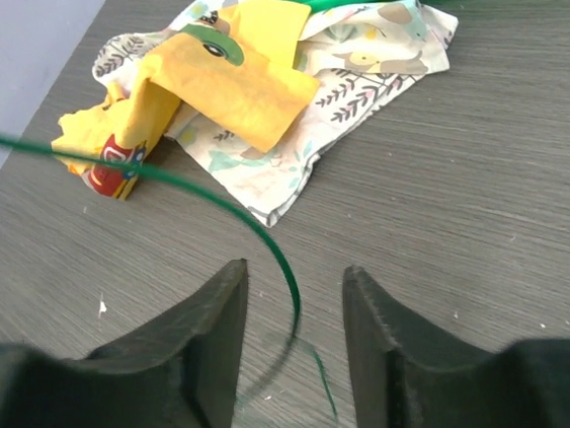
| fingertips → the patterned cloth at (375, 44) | 25 cm. |
